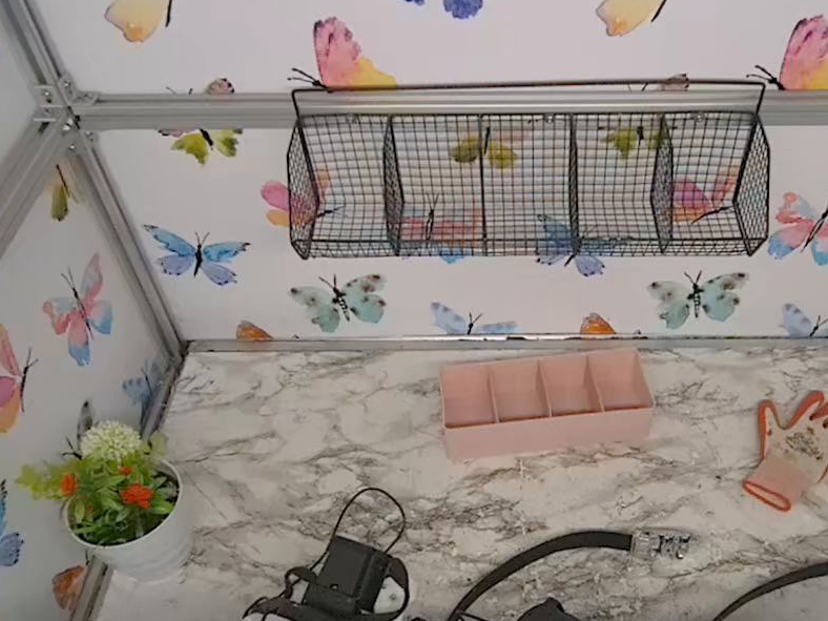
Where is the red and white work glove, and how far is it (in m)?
(794, 454), 1.089 m
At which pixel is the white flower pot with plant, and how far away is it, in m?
(119, 488), 0.871 m
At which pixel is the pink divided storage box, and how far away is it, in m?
(557, 399), 1.165 m
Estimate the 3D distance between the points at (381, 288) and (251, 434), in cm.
29.4
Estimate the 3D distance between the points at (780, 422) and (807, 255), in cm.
25.5
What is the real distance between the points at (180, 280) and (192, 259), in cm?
4.3
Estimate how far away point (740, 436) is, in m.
1.122
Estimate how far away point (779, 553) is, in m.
1.004
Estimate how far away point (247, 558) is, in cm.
100.3
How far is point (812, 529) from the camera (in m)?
1.027
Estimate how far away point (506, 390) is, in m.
1.170
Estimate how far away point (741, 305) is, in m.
1.241
